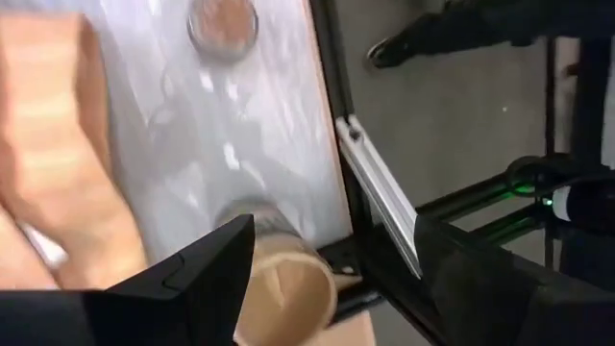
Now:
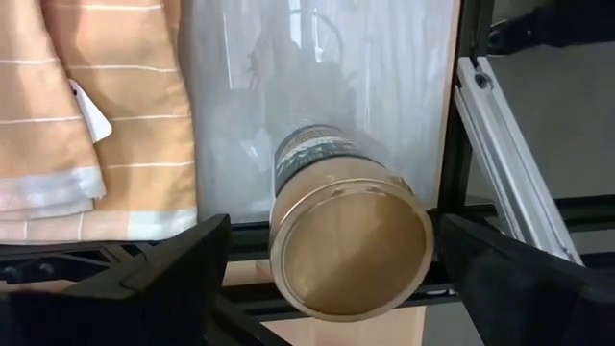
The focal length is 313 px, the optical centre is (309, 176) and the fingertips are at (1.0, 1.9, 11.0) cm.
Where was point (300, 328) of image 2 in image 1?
out of view
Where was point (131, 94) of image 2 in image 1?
[75, 214]
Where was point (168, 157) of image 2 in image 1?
[122, 260]
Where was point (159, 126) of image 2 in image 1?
[107, 236]
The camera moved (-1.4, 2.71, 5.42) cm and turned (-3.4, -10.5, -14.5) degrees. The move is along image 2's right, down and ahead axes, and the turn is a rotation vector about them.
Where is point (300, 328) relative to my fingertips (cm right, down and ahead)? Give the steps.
Same point in image 1: out of view, so can't triangulate
Estimated depth ≈ 24.4 cm
Right of the camera ≈ -0.7 cm
Down from the camera ≈ 12.0 cm
From the fingertips = (right, down, depth) - fingertips = (-0.7, 12.0, 24.4) - (1.0, 1.9, 11.0) = (-1.7, 10.1, 13.4) cm
Would closing now pinch that exact spot? no
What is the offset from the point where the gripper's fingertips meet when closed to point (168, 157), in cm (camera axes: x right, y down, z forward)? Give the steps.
Same point in image 1: (122, 260)
Lens distortion: small
Without the rotation = (122, 260) rotated by (3.4, 10.5, 14.5) degrees = (183, 196)
Parallax in y = 196 - 157 = 39 px
Pixels from centre = 196 - 176 = 20 px
Depth = (focal length · move down - pixels from centre · move ahead) / parallax = (313 · 2.71 - 20 · 5.42) / 39 = (848.23 - 108.4) / 39 = 739.83 / 39 = 19.0 cm
Right of the camera = (x - centre x) · depth / focal length = (168 - 309) · 19.0 / 313 = -8.6 cm
Down from the camera = (y - centre y) · depth / focal length = (157 - 176) · 19.0 / 313 = -1.2 cm
From the fingertips = (right, down, depth) - fingertips = (-8.6, -1.2, 19.0) - (1.0, 1.9, 11.0) = (-9.6, -3.1, 8.0) cm
Would closing now pinch that exact spot? no
